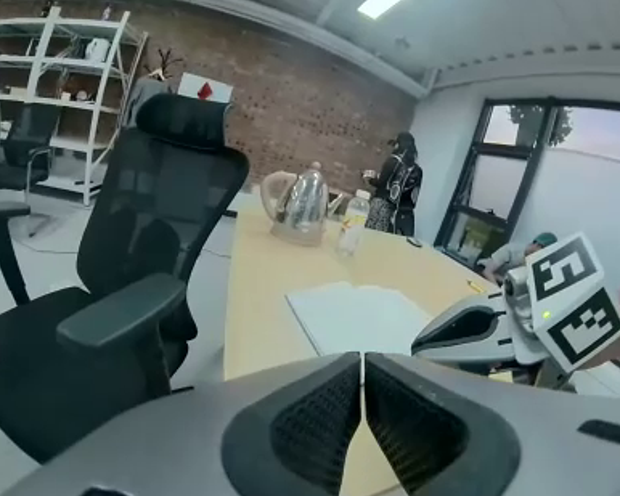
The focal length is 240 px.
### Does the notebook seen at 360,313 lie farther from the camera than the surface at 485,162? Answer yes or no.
No.

